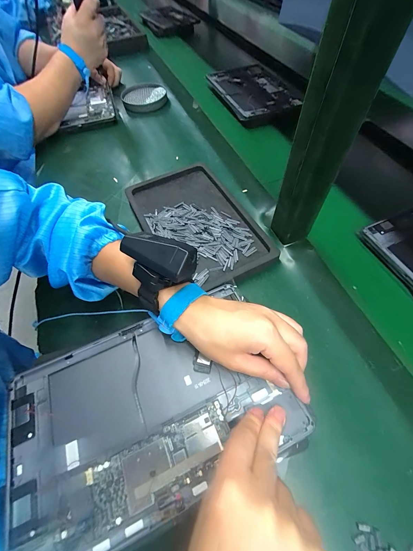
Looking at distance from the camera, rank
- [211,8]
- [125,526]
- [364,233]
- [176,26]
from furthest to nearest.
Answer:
[211,8]
[176,26]
[364,233]
[125,526]

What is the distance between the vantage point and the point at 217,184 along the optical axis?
0.427m

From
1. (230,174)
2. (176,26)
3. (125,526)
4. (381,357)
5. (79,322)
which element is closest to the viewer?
(125,526)

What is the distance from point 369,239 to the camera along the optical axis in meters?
0.355

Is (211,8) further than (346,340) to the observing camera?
Yes

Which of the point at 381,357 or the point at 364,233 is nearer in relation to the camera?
the point at 381,357

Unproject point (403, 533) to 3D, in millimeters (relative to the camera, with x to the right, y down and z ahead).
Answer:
(166, 217, 206)

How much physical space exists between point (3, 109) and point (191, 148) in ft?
1.124

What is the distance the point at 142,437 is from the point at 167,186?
0.373 metres

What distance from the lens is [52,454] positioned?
22.8 centimetres

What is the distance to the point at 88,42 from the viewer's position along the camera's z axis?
53.0 cm

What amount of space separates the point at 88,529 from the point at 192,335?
0.164 meters

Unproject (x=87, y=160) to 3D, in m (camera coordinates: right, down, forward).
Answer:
(-0.249, -0.242, 0.518)

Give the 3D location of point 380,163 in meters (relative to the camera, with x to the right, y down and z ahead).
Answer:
(0.347, -0.222, 0.468)

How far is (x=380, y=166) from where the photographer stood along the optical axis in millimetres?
465

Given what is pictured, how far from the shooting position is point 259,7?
1.057 meters

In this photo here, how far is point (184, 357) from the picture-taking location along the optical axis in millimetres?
264

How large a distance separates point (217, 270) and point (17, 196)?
230mm

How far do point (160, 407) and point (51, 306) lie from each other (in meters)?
0.227

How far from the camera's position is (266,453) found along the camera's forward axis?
6.99 inches

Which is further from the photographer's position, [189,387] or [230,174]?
[230,174]

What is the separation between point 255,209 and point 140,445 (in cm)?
35.0

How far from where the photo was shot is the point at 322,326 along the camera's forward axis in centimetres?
29.8
